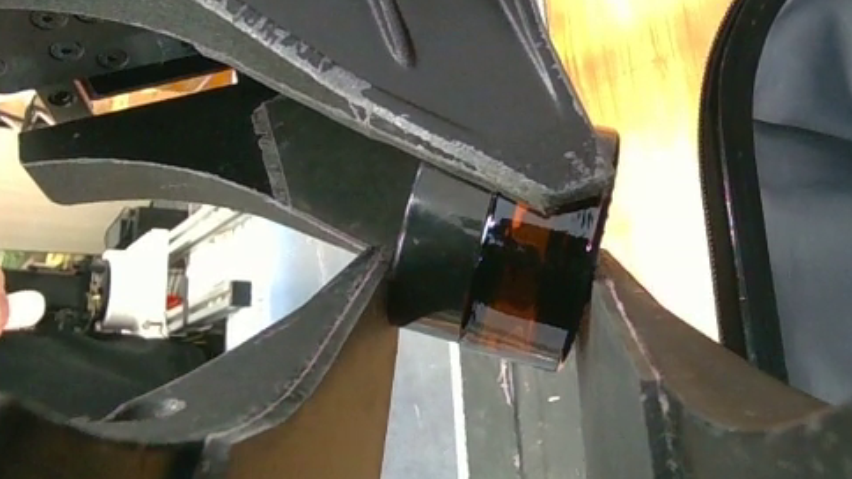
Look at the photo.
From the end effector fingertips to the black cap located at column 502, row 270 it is 30 mm.
